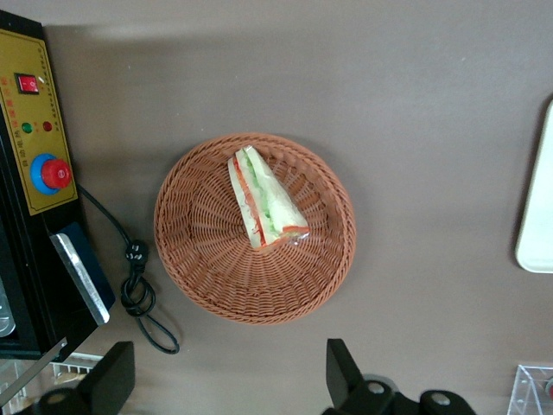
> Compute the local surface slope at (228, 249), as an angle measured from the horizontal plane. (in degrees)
2
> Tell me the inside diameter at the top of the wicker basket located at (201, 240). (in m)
0.27
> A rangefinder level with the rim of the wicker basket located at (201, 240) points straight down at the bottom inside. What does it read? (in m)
0.05
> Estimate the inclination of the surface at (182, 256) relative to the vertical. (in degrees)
27
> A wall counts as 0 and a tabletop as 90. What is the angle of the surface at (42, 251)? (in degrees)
5
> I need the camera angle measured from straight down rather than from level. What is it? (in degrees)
17
